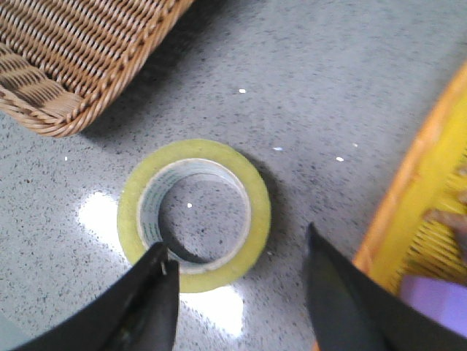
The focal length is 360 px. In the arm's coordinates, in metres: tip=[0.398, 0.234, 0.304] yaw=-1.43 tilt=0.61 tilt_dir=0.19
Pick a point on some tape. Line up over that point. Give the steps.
Tape: pixel (180, 160)
Spot straight below the gripper: (247, 261)
Gap right in the picture: about -0.047 m
Gap up in the picture: about 0.072 m
Picture right, in the arm's axes = (cos(yaw), sin(yaw)) = (cos(-1.43), sin(-1.43)) = (0.140, -0.990)
Picture up, in the arm's axes = (-sin(yaw), cos(yaw)) = (0.990, 0.140)
Move = gap right * picture right + gap up * picture up = -0.047 * (0.140, -0.990) + 0.072 * (0.990, 0.140) = (0.065, 0.057) m
Target = tip + move = (0.398, 0.234) + (0.065, 0.057) = (0.463, 0.291) m
Length of the move = sqrt(0.065^2 + 0.057^2) = 0.086 m
Lined up before moving (within 0.02 m)? 0.086 >= 0.02, so no
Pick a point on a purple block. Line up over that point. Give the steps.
Purple block: pixel (438, 299)
Spot straight below the gripper: (247, 261)
Gap right in the picture: about 0.115 m
Gap up in the picture: about -0.024 m
Picture right, in the arm's axes = (cos(yaw), sin(yaw)) = (cos(-1.43), sin(-1.43)) = (0.140, -0.990)
Picture up, in the arm's axes = (-sin(yaw), cos(yaw)) = (0.990, 0.140)
Move = gap right * picture right + gap up * picture up = 0.115 * (0.140, -0.990) + (-0.024) * (0.990, 0.140) = (-0.008, -0.117) m
Target = tip + move = (0.398, 0.234) + (-0.008, -0.117) = (0.390, 0.117) m
Length of the move = sqrt((-0.008)^2 + (-0.117)^2) = 0.117 m
Lined up before moving (within 0.02 m)? 0.117 >= 0.02, so no
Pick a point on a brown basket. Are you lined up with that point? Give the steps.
Brown basket: pixel (71, 54)
Spot straight below the gripper: (247, 261)
Gap right in the picture: about -0.149 m
Gap up in the picture: about 0.180 m
Picture right, in the arm's axes = (cos(yaw), sin(yaw)) = (cos(-1.43), sin(-1.43)) = (0.140, -0.990)
Picture up, in the arm's axes = (-sin(yaw), cos(yaw)) = (0.990, 0.140)
Move = gap right * picture right + gap up * picture up = -0.149 * (0.140, -0.990) + 0.180 * (0.990, 0.140) = (0.157, 0.173) m
Target = tip + move = (0.398, 0.234) + (0.157, 0.173) = (0.555, 0.407) m
Length of the move = sqrt(0.157^2 + 0.173^2) = 0.234 m
Lined up (within 0.02 m)? 0.234 >= 0.02, so no
